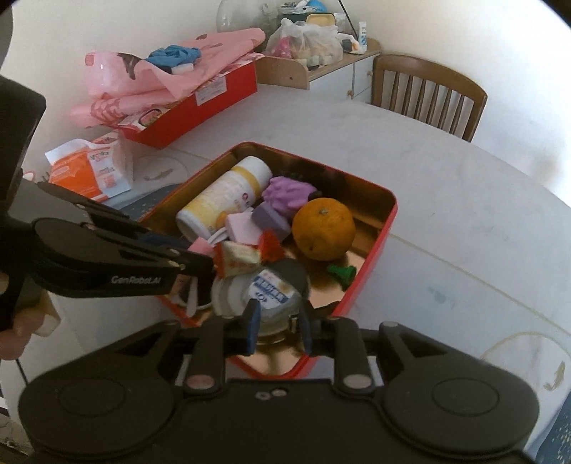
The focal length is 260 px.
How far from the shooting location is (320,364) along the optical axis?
0.637 feet

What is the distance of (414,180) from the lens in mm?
316

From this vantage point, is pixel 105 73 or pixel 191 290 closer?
pixel 191 290

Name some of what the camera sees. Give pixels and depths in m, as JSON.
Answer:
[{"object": "red box", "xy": [200, 107], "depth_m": 0.438}, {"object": "candy wrapper", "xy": [239, 261], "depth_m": 0.192}, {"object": "wooden chair", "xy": [428, 96], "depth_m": 0.792}, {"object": "purple knobbly toy", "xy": [287, 191], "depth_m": 0.239}, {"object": "white-and-yellow bottle", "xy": [225, 200], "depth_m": 0.245}, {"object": "orange-and-white packet", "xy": [93, 168], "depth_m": 0.296}]

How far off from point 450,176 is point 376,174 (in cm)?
12.1

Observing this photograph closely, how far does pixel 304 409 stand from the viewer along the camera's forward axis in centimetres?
4.9

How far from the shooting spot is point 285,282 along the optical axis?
0.190m

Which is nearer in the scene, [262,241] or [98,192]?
[262,241]

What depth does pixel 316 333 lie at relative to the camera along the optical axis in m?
0.095

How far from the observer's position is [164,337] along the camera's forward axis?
77 millimetres

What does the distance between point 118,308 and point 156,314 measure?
0.164 ft

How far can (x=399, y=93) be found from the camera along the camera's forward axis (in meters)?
0.851

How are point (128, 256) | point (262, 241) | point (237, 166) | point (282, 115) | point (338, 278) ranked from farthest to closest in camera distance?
point (282, 115)
point (237, 166)
point (338, 278)
point (262, 241)
point (128, 256)

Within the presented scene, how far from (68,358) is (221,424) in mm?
275

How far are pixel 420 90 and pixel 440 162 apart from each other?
0.719 metres

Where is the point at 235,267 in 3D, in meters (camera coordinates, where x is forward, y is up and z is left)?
(0.195, -0.017, 0.033)

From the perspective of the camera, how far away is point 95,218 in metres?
0.147

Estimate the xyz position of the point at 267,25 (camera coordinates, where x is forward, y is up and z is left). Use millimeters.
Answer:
(606, 669, 35)
